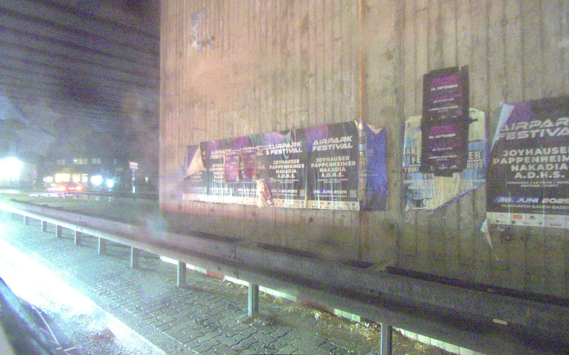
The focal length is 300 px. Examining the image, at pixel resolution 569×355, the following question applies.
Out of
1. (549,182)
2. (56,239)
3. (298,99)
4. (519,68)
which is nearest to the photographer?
(549,182)

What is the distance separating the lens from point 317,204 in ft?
9.97

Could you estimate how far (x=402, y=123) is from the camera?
2531 millimetres

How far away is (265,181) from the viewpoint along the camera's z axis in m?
3.49

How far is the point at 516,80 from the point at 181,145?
4.11 meters

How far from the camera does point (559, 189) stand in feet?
6.22

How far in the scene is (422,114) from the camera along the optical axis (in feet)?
7.96

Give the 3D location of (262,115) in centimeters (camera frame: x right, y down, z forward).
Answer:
(-21, -72, 355)

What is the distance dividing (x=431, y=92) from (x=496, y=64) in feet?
1.44

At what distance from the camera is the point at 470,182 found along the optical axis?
2220 mm

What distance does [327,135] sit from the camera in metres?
2.99

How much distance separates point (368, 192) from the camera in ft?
8.94

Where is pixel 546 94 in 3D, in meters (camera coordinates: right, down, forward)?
(1.74, -0.52, 1.93)

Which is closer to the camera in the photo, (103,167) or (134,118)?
(134,118)

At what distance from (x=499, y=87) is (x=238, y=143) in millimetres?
2711

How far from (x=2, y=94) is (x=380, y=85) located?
15791mm

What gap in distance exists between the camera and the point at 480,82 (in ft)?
7.10

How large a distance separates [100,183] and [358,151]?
63.7 m

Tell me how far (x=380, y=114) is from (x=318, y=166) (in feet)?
2.51

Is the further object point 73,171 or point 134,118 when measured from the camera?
point 73,171

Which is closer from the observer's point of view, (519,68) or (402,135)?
(519,68)

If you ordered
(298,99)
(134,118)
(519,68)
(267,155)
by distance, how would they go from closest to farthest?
(519,68) < (298,99) < (267,155) < (134,118)

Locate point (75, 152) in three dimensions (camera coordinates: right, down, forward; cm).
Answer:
(-4031, -457, 5830)
